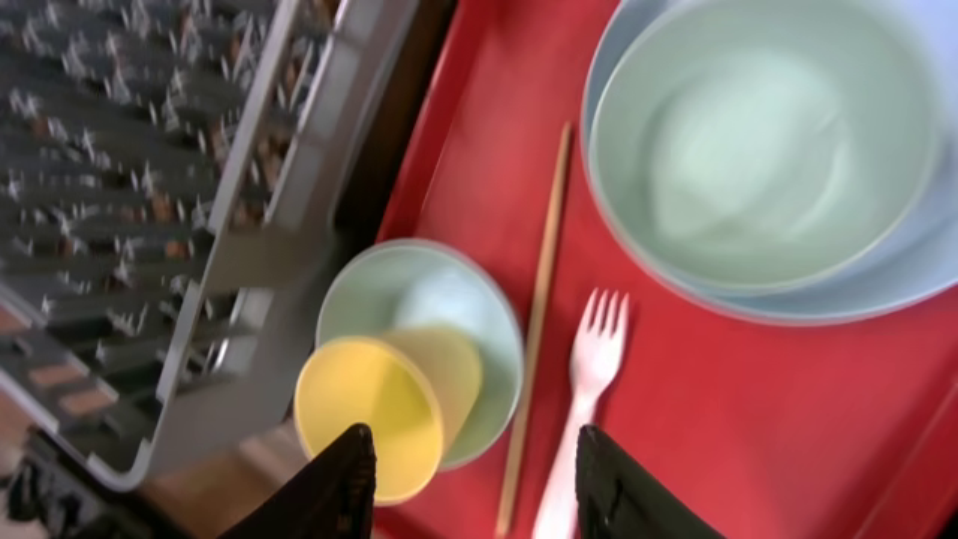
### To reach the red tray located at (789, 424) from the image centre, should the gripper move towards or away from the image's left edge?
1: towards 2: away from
2: away from

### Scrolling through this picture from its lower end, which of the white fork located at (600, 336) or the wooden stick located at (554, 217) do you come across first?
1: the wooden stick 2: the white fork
2: the white fork

